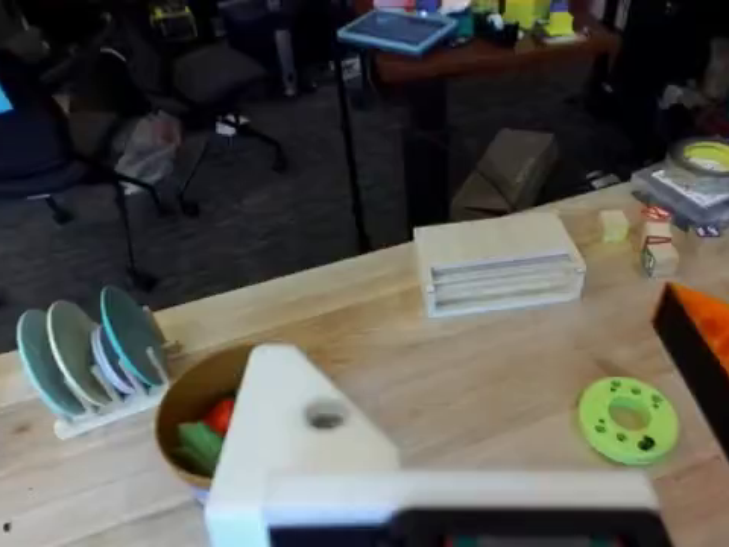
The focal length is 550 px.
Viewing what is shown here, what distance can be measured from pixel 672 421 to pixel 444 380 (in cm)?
21.9

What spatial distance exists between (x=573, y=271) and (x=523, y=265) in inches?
2.25

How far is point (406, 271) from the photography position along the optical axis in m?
0.72

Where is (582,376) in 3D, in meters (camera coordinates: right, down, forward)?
(0.229, 0.107, 0.565)

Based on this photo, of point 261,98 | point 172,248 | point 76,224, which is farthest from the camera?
point 261,98

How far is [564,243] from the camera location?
64.7cm

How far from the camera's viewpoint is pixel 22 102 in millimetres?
1715

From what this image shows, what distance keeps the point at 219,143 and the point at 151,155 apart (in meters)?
0.36

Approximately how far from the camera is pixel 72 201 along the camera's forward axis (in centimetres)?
267.4

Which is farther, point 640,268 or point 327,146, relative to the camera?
point 327,146

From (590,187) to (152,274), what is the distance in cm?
184.4

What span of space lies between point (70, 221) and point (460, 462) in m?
2.51

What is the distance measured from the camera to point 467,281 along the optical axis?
0.65m

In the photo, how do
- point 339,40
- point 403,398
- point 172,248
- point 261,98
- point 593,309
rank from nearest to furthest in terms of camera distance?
point 403,398 → point 593,309 → point 339,40 → point 172,248 → point 261,98

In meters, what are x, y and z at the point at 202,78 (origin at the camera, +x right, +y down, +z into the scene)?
(-0.667, -0.809, 2.351)

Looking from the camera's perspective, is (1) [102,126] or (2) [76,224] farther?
(2) [76,224]

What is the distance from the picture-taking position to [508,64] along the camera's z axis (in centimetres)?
148.6

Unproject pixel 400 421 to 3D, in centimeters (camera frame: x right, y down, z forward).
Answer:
(3.6, 14.8, 55.1)

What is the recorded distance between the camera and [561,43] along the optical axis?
4.905 feet

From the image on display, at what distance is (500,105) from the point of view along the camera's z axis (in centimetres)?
299.1

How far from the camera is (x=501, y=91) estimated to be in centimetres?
309.7

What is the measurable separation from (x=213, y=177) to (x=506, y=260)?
2.28 meters
